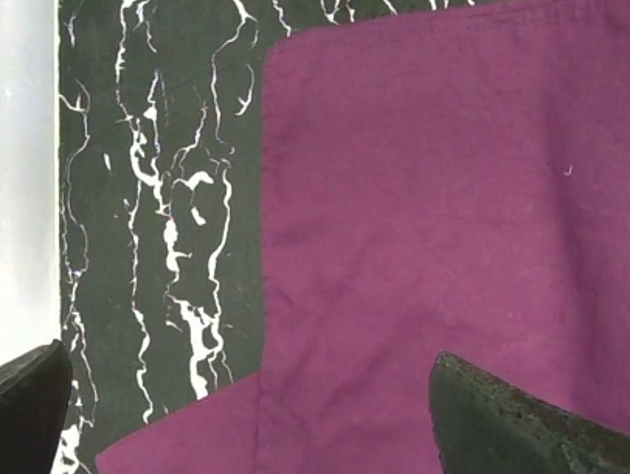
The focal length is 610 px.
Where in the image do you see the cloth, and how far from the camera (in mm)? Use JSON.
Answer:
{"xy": [512, 219], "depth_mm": 290}

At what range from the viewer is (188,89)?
1.127ft

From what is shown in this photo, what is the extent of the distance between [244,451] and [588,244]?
197 mm

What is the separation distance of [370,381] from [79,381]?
180 mm

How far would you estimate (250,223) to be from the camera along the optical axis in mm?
329

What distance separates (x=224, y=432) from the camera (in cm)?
32.5

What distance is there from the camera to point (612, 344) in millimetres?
260

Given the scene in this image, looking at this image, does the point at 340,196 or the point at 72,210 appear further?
the point at 72,210

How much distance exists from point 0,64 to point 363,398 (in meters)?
0.291

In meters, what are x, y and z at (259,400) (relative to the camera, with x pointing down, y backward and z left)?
(0.087, -0.319, 0.029)

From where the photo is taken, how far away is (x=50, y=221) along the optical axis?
1.203 ft

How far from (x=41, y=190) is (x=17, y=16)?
4.27 inches

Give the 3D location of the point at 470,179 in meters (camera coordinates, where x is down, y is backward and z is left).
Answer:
(-0.026, -0.297, -0.072)

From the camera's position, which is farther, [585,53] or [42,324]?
[42,324]

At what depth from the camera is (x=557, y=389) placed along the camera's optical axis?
280mm

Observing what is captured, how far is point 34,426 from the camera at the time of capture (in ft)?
0.391

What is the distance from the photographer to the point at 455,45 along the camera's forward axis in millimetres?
303
